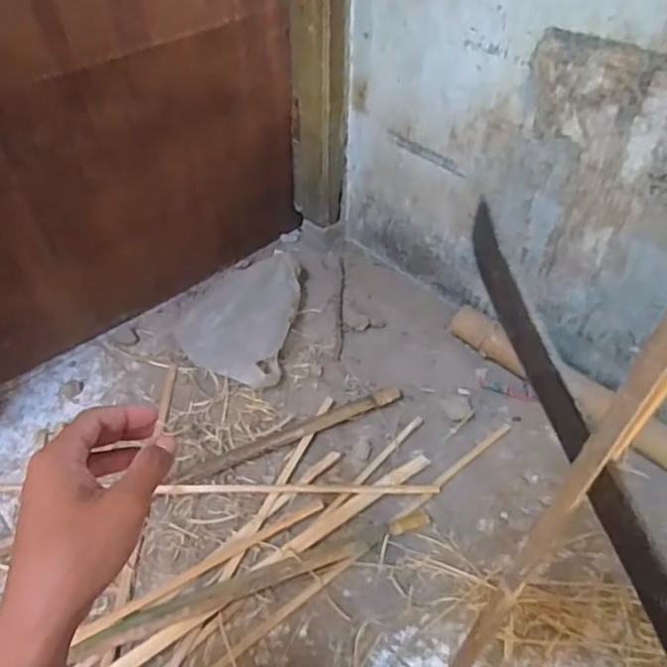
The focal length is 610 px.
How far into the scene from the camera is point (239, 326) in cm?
114.8

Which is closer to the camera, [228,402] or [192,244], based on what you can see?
[228,402]

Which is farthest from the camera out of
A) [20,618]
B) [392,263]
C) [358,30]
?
[392,263]

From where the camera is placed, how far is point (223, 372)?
1.093 m

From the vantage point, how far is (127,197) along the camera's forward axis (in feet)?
3.542

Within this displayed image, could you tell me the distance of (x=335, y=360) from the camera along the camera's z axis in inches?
46.19

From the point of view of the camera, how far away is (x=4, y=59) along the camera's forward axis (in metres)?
0.859

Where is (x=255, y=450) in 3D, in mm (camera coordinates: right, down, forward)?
(-130, 194, 1022)

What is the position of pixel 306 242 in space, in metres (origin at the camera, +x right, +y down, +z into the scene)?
(-0.063, -0.209, 1.417)

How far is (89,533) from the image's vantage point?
33.1 cm

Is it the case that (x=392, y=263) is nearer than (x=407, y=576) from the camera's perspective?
No

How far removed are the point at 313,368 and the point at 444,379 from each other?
9.67 inches

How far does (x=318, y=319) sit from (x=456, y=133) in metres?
0.441

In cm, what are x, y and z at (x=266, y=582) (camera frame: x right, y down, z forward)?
(-9.4, 34.9, 86.3)

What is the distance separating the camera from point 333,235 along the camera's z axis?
1439mm

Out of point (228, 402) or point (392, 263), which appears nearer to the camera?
point (228, 402)

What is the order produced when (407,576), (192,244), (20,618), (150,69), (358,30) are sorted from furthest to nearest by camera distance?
(192,244), (358,30), (150,69), (407,576), (20,618)

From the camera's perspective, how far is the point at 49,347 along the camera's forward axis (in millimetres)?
1102

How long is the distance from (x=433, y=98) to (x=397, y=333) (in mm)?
452

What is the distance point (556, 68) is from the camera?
0.899 meters

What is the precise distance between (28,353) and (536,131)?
92.6cm

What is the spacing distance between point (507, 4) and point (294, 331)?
0.669 m

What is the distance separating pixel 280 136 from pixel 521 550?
0.909 meters
